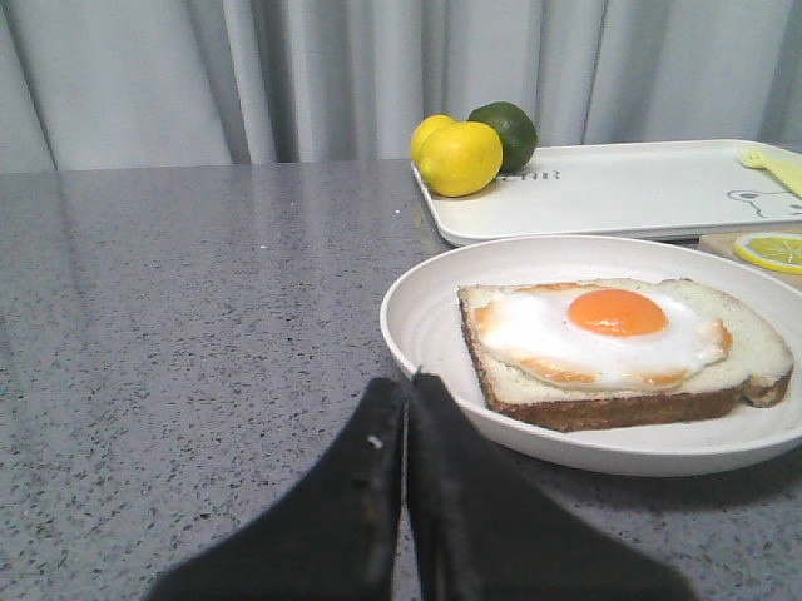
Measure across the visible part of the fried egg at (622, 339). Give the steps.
Real size: about 10.5 cm
Opposite edges: (477, 329), (729, 347)
Apparent size = sqrt((729 - 477)^2 + (347 - 329)^2) = 253 px
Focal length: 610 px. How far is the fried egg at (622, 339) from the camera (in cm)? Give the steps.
Depth = focal length * real size / apparent size = 610 * 10.5 / 253 = 25.3 cm
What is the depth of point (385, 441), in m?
0.094
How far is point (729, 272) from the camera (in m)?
0.324
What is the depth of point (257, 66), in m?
0.668
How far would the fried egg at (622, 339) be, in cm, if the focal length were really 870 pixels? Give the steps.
Depth = focal length * real size / apparent size = 870 * 10.5 / 253 = 36.1 cm
